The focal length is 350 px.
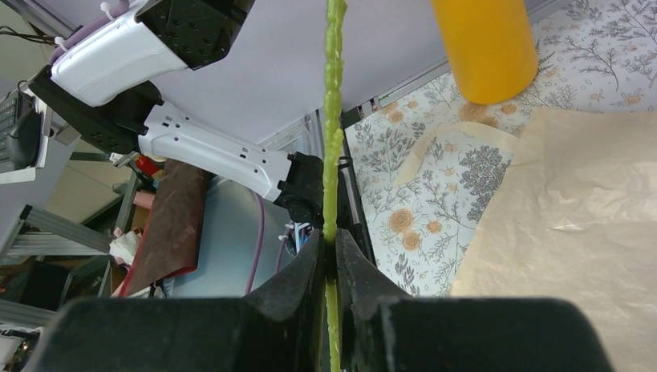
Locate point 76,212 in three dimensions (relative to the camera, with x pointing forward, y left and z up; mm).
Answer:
(2589, 1882, -201)

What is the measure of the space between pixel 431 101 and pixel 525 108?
161 mm

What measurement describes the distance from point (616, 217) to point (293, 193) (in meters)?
0.39

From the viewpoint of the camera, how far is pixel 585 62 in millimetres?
502

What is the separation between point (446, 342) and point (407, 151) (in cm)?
58.9

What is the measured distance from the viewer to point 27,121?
565mm

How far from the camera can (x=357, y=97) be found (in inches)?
30.73

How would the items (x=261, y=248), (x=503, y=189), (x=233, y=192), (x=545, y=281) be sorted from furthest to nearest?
(x=233, y=192)
(x=261, y=248)
(x=503, y=189)
(x=545, y=281)

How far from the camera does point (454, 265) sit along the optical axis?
455 mm

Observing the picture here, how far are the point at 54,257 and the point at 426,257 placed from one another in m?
2.81

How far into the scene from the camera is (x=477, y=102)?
557mm

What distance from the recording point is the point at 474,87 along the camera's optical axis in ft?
1.76

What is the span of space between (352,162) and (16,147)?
55.6 centimetres

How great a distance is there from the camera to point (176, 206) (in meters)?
0.87

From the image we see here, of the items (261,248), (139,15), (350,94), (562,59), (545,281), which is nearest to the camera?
(139,15)

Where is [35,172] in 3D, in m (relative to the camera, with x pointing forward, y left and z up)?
(0.555, 0.468, 0.021)

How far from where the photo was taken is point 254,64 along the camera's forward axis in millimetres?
709

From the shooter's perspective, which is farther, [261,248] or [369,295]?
[261,248]

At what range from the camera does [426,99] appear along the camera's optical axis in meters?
0.64

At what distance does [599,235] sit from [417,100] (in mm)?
372

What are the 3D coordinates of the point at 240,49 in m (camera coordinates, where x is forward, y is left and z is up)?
(0.680, 0.171, 0.266)

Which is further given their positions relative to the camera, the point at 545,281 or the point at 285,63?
the point at 285,63

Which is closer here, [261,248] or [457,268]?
[457,268]
